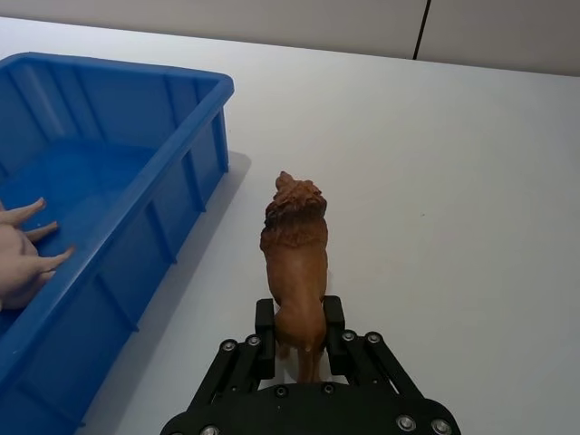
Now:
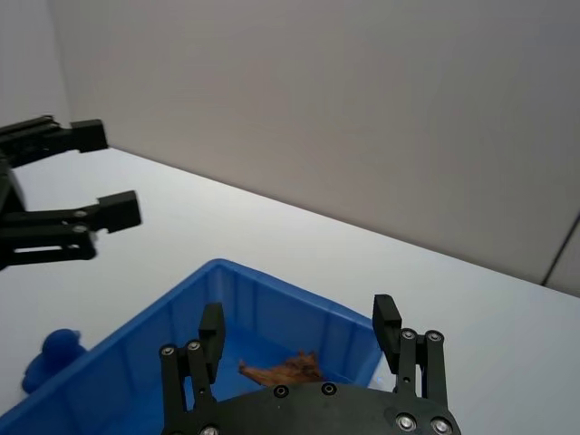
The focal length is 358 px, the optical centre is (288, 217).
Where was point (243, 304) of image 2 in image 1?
[76, 105]
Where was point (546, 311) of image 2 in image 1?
[414, 77]
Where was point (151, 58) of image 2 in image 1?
out of view
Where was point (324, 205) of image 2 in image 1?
[183, 22]
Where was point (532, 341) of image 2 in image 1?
[400, 101]
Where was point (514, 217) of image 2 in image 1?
out of view
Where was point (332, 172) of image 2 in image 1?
out of view
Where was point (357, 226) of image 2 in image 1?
[224, 40]
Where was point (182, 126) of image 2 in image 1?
out of view
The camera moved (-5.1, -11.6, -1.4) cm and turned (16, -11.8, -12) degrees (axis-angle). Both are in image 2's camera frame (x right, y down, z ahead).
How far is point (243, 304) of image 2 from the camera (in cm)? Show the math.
Match in image 1: (76, 105)
Lens distortion: small
Corrected for the turn = (76, 105) rotated by (-16, 11.8, 12) degrees = (188, 184)
Shift in y = 184 - 304 = -120 px
Pixels from centre = 184 - 217 = -33 px
Depth = (focal length * move down - pixels from centre * move ahead) / shift = (358 * (-11.6) - (-33) * (-1.4)) / (-120) = (-4152.8 - 46.2) / (-120) = -4199 / (-120) = 35.0 cm
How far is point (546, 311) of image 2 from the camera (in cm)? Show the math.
Match in image 1: (414, 77)
Lens distortion: small
Corrected for the turn = (414, 77) rotated by (-16, 11.8, 12) degrees = (512, 212)
Shift in y = 212 - 311 = -99 px
Pixels from centre = 212 - 217 = -5 px
Depth = (focal length * move down - pixels from centre * move ahead) / shift = (358 * (-11.6) - (-5) * (-1.4)) / (-99) = (-4152.8 - 7) / (-99) = -4159.8 / (-99) = 42.0 cm
